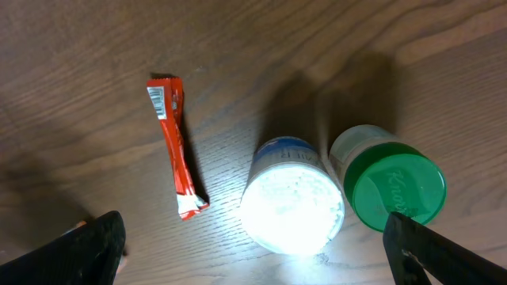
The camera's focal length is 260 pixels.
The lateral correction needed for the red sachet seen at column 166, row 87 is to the left.
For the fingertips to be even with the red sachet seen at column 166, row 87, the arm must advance 0.176 m.
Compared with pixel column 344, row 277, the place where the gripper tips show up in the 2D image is higher.
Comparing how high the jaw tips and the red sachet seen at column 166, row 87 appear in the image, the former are lower.
